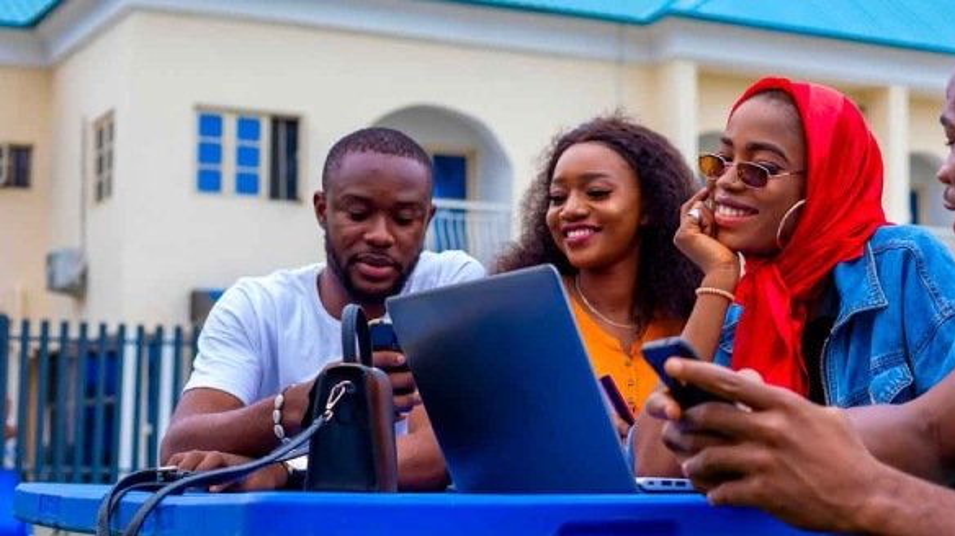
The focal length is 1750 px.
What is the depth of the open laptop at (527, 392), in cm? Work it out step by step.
Edge pixels: (390, 300), (637, 491)
Physical span ≈ 40.2 cm
Span in pixels = √((637 - 390)² + (491 - 300)²) = 312 px
Distance = focal length × physical span / span in pixels = 1750 × 40.2 / 312 = 225.5 cm
